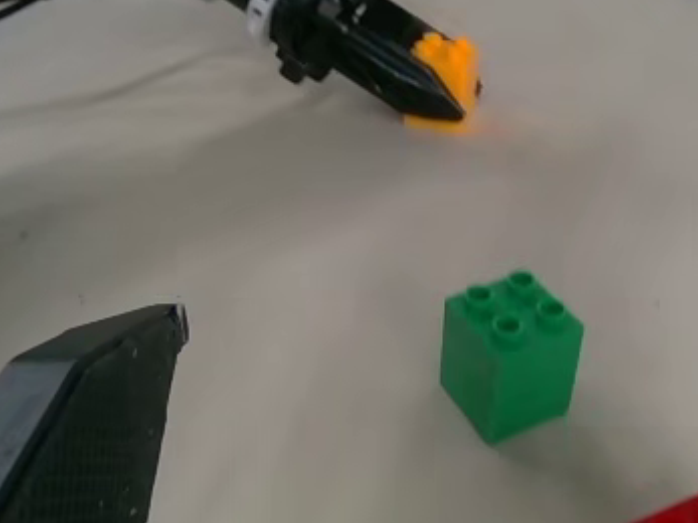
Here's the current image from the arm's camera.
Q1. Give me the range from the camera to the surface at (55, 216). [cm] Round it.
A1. Around 36 centimeters.

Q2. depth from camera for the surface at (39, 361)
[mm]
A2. Around 79 millimeters.

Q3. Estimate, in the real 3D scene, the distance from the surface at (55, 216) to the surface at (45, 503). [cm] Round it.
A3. Around 31 centimeters.

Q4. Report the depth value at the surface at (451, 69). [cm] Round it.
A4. Around 40 centimeters.

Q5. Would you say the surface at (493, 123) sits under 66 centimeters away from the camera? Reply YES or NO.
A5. YES.

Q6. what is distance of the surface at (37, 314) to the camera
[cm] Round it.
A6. Around 31 centimeters.

